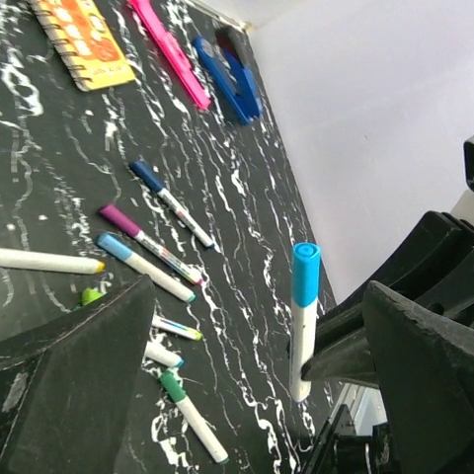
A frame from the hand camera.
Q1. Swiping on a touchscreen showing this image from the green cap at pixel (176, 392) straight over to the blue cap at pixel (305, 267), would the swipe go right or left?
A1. right

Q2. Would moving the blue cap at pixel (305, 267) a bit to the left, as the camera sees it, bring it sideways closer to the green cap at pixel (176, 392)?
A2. yes

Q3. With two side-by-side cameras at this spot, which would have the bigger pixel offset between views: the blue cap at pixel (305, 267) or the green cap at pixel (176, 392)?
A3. the blue cap

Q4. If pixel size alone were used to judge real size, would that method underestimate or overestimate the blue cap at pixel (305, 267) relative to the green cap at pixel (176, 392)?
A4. overestimate

